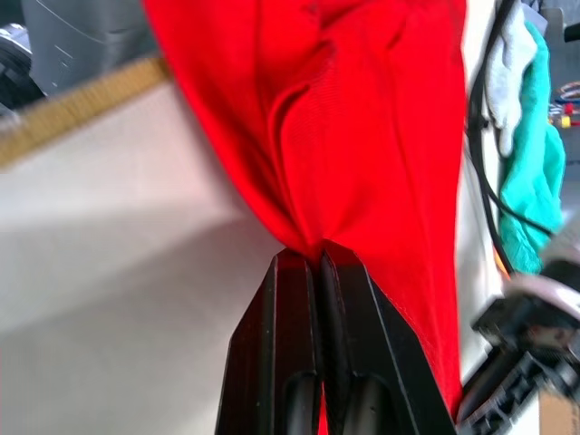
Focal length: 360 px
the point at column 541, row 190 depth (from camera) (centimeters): 40.8
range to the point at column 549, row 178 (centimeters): 45.4
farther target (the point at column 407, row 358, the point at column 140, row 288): point at column 140, row 288
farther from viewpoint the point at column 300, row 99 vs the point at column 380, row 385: point at column 300, row 99
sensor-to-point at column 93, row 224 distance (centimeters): 8.3
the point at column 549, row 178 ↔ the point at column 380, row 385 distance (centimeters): 51.4
